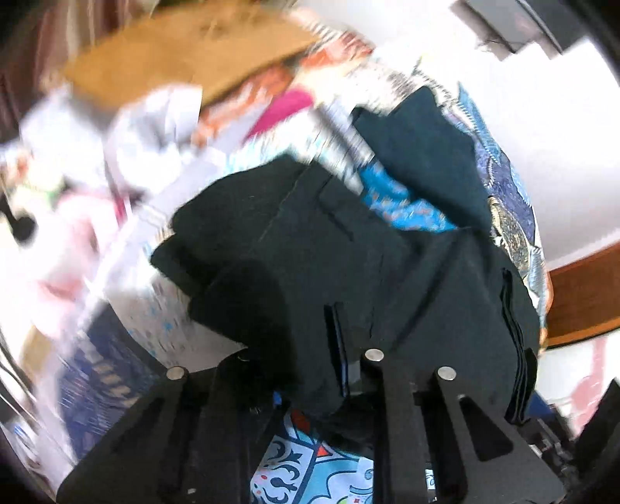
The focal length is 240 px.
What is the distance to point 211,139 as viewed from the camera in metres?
0.272

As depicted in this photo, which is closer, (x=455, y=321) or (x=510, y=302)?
(x=455, y=321)

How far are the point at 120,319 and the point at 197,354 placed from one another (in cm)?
6.2

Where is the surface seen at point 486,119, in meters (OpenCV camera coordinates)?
(0.755, -0.558, 0.694)

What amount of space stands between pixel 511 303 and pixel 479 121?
0.643m

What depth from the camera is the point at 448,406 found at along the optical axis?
0.048 meters

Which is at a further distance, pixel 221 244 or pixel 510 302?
pixel 510 302

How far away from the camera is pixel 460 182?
0.305m

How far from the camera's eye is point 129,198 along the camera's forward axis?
201 mm

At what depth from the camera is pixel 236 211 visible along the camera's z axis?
0.137m

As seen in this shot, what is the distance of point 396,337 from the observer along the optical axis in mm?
153

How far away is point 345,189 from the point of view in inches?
7.46

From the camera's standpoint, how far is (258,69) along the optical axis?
0.297 m

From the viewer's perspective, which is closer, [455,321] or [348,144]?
[455,321]

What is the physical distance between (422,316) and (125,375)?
0.703 feet

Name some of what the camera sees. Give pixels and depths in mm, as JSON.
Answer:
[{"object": "pants", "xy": [348, 251], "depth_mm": 170}]

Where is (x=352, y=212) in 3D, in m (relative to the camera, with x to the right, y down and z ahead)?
(0.033, -0.030, 0.186)
